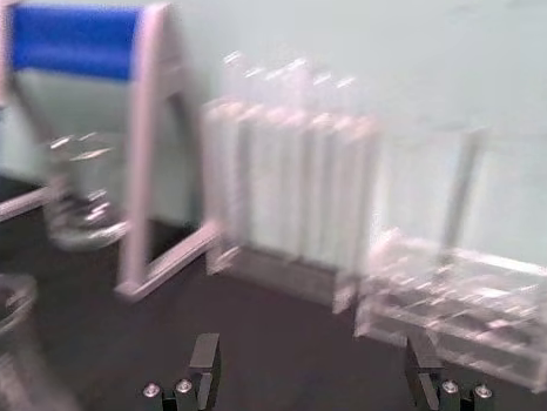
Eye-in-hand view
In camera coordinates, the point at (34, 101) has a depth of 0.681 m.
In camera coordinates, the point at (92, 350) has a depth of 0.397 m.
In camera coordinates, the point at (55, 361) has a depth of 0.385 m.
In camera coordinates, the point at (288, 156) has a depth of 0.498 m.
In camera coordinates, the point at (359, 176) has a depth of 0.464 m.
